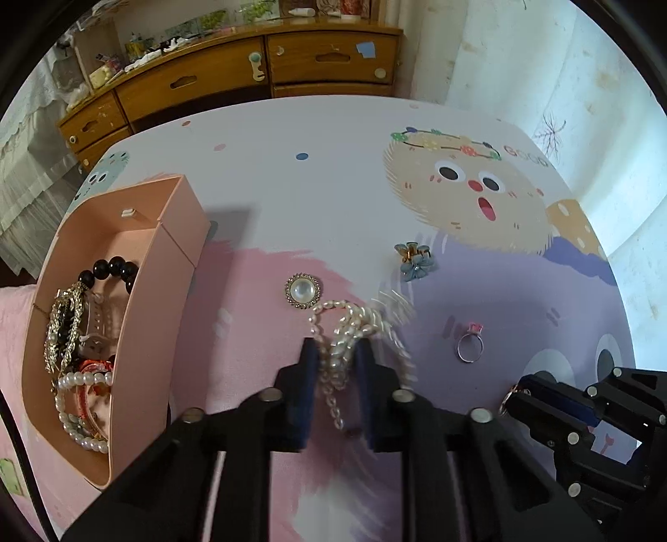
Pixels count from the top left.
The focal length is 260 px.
Work out which of the open pink cardboard box and the blue flower hair clip is closer to the camera.
the open pink cardboard box
In this image, is the round pearl brooch narrower than 5 cm? True or false?
true
Hey, how wide's the blue flower hair clip?
1.9 cm
Which of these is closer to the viewer: the cartoon-printed tablecloth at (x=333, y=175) or the pink stone?
the pink stone
What's the straight distance from the cartoon-printed tablecloth over to the round pearl brooch at (x=302, y=290)?
9.9 cm
